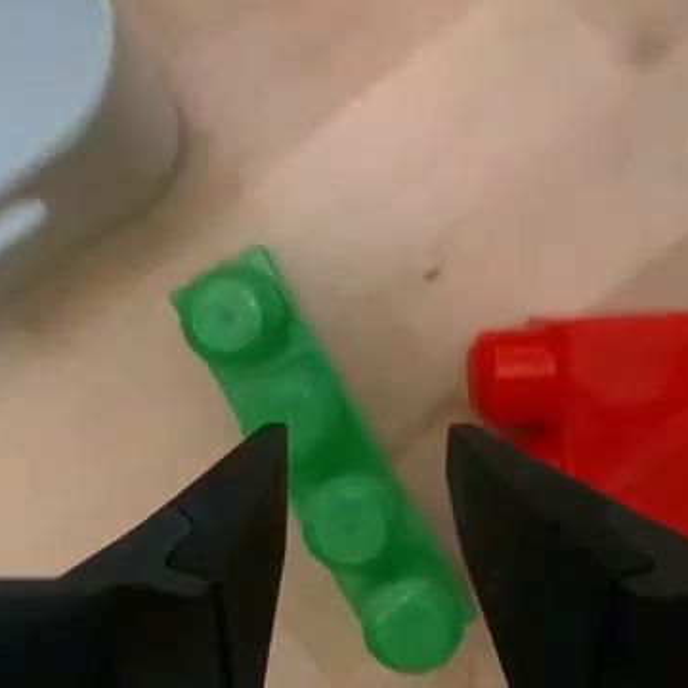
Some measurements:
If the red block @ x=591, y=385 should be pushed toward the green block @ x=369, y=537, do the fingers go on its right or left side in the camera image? right
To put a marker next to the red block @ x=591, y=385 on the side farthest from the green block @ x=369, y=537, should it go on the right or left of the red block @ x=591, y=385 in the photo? right
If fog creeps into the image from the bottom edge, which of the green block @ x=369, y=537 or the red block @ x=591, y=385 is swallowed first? the green block
